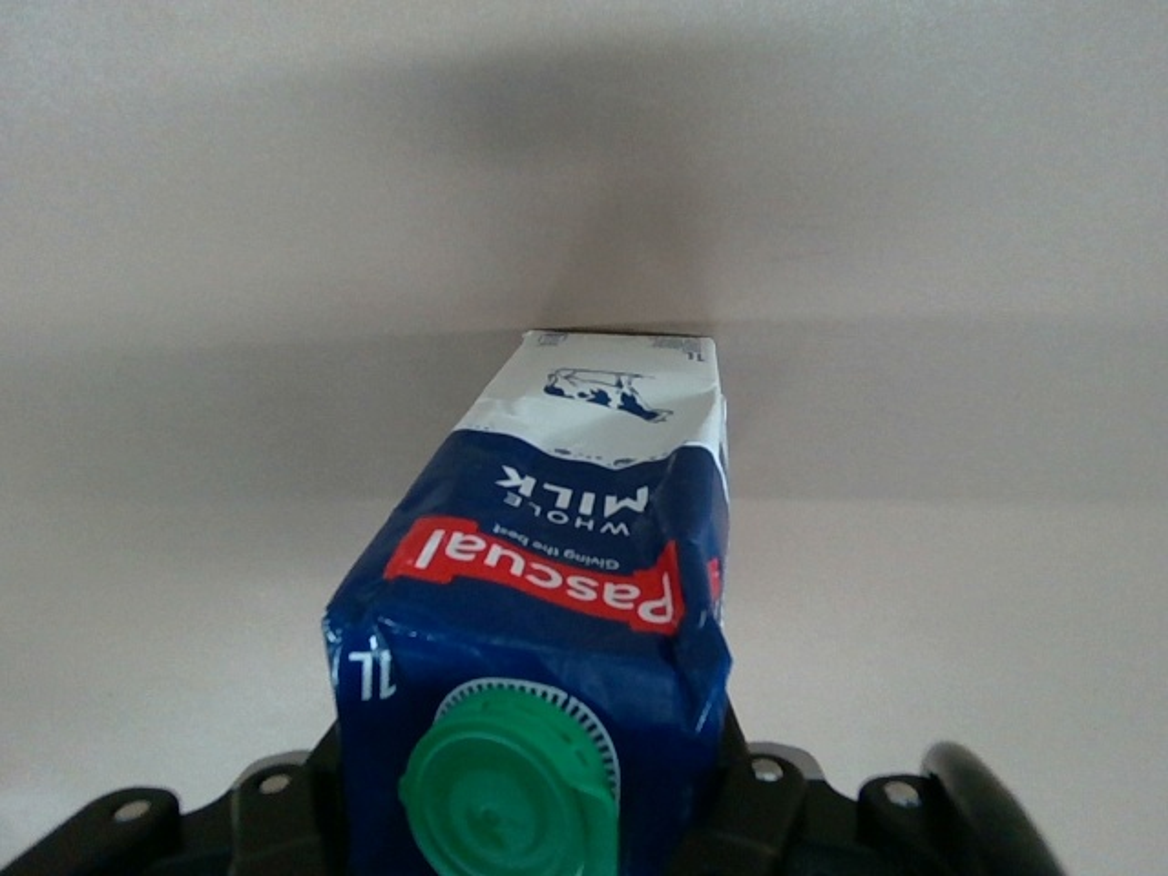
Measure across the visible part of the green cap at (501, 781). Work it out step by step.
True span ≈ 3.3 cm
Opposite edges: (402, 781), (610, 781)
Apparent span = 610 - 402 = 208 px
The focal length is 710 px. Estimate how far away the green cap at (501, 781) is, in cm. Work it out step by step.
Depth = focal length × true span / apparent span = 710 × 3.3 / 208 = 11.3 cm
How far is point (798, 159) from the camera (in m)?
0.23
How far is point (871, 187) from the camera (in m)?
0.23
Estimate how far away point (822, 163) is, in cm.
23.3
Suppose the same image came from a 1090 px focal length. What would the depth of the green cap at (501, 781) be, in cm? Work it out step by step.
Depth = focal length × true span / apparent span = 1090 × 3.3 / 208 = 17.3 cm
